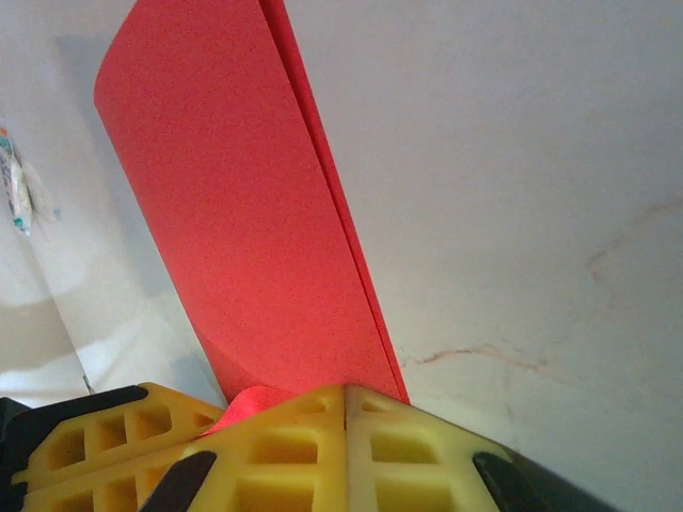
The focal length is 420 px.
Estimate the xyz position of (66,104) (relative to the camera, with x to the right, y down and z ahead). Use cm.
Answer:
(-12.4, -6.9, 18.8)

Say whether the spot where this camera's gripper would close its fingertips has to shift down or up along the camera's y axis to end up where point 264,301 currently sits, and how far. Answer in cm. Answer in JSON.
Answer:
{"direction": "up", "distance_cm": 2.2}

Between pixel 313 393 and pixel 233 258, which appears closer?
pixel 313 393

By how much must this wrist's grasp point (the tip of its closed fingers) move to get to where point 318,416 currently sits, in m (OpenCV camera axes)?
(-0.005, -0.005, -0.018)

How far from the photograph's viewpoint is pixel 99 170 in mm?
185

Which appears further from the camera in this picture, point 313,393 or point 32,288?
point 32,288

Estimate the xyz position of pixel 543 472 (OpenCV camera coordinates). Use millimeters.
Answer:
(30, 32, 62)

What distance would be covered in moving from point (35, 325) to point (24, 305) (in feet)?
0.11

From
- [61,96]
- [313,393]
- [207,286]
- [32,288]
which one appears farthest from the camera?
[32,288]

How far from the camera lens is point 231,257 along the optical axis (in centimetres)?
11.3

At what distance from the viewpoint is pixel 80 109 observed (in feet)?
0.58

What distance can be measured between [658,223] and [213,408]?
0.448 ft

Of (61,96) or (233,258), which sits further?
(61,96)

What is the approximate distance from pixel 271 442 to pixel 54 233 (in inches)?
14.75

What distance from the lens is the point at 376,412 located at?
0.08 meters

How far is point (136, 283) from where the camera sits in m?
0.20

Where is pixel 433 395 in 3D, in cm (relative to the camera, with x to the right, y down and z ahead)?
(1.7, 2.5, 7.4)

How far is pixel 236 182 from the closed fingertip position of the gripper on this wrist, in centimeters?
5.7

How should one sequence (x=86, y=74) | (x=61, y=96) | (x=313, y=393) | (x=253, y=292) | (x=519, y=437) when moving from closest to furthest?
(x=519, y=437), (x=313, y=393), (x=253, y=292), (x=86, y=74), (x=61, y=96)

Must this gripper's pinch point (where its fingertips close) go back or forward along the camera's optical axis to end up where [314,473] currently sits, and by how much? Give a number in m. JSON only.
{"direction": "back", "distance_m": 0.035}

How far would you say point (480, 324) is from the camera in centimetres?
6.1

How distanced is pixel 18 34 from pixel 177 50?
18.3 centimetres

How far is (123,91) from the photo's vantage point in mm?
130

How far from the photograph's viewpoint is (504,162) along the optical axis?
0.05 metres

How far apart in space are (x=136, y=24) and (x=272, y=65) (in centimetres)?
5.9

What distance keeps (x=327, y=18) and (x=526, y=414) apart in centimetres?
6.6

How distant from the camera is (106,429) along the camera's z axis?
0.13 m
